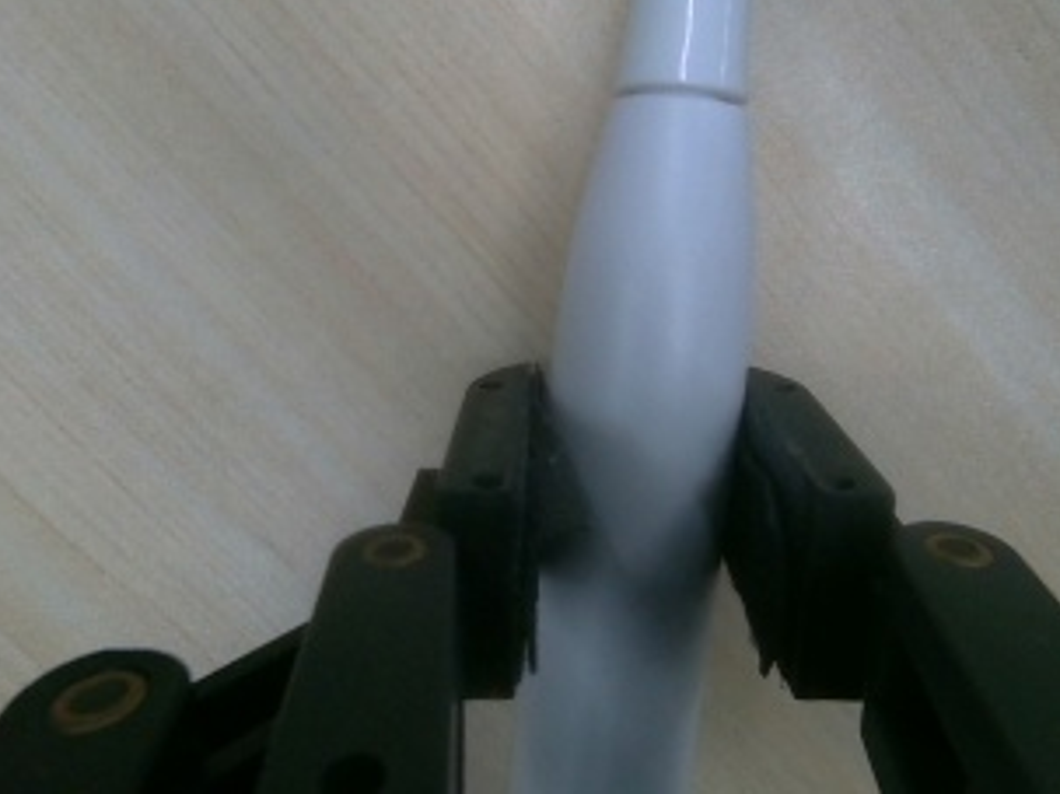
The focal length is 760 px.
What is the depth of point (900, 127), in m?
0.10
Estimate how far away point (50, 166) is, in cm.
10.5
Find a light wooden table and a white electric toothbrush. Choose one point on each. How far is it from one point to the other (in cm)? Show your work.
Light wooden table: pixel (134, 218), depth ≈ 10.7 cm
White electric toothbrush: pixel (655, 358), depth ≈ 8.2 cm
Offset across the image ≈ 7.3 cm
Depth offset = 10.7 − 8.2 = 2.5 cm
Distance = √(offset across the image² + depth offset²) = √(7.3² + 2.5²) = 7.7 cm
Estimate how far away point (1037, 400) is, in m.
0.11
